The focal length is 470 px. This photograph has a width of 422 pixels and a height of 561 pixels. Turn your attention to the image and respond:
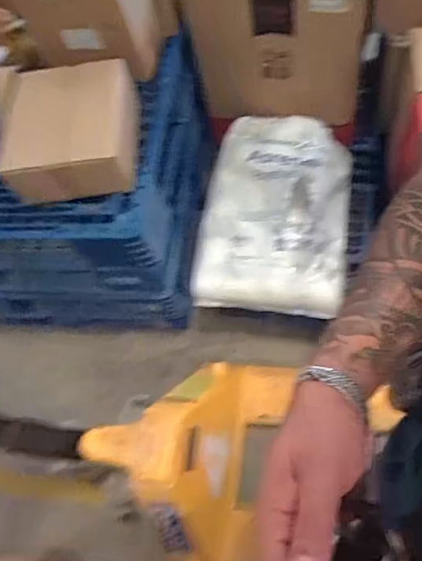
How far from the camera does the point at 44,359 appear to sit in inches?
59.63

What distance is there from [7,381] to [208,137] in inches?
36.72

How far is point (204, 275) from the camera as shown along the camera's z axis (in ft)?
4.21

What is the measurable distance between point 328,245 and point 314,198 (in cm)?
13.9

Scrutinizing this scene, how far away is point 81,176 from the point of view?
1.02 meters

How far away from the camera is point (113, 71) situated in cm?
107.6

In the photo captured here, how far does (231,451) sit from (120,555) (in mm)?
384

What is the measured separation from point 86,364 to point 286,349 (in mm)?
622

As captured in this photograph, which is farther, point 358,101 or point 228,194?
point 358,101

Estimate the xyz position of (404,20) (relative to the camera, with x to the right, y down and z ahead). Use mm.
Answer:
(572, -772, 1295)

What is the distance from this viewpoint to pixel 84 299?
4.477 ft

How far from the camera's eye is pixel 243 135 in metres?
1.38

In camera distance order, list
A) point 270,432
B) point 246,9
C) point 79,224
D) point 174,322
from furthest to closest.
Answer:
point 174,322 > point 270,432 > point 246,9 > point 79,224

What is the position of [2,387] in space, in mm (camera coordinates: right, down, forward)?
(-592, 310, 1485)

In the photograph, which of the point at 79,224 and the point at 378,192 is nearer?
the point at 79,224

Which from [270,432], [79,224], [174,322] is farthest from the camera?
[174,322]

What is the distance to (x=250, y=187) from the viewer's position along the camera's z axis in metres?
1.28

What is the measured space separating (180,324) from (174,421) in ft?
1.56

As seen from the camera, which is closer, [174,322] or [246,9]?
[246,9]

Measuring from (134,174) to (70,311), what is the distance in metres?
0.55

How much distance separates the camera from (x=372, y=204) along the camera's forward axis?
55.91 inches

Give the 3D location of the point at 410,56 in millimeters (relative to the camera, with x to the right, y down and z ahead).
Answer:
(560, -631, 1232)

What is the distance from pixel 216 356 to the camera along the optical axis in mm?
1517
